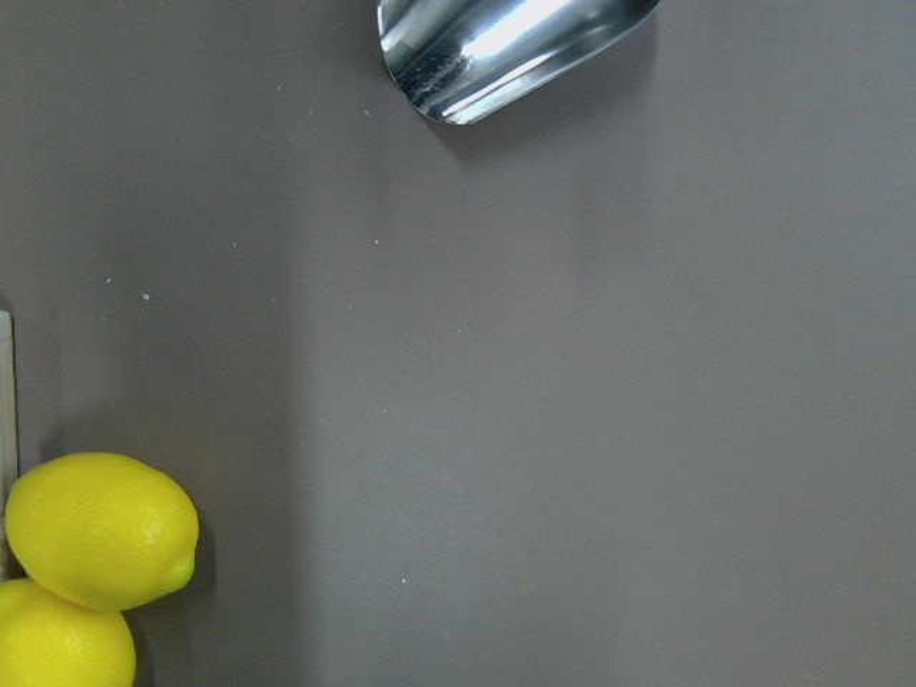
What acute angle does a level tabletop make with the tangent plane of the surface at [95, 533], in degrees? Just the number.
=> 15
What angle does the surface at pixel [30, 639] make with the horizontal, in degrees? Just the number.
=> 39
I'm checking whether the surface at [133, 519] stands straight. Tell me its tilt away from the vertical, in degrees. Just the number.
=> 50
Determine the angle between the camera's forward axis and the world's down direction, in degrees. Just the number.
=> 7
